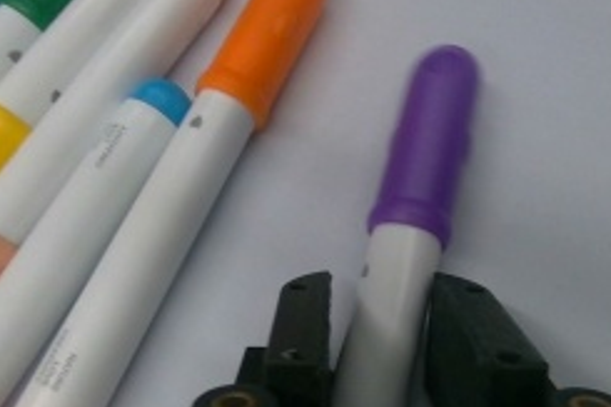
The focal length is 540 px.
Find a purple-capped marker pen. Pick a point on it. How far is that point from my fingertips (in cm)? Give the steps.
Where the fingertips would meet: at (369, 309), depth ≈ 11.2 cm
Purple-capped marker pen: at (410, 223), depth ≈ 11.4 cm
Forward = object depth - fingertip depth = 11.4 - 11.2 = 0.2 cm
Right of the fingertips ≈ 0.9 cm
Down from the fingertips ≈ -1.8 cm
Total distance = √(forward² + right² + down²) = √(0.2² + 0.9² + (-1.8)²) = 2.0 cm
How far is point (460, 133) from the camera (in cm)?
12.1
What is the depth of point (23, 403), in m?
0.106
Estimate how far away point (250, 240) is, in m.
0.126
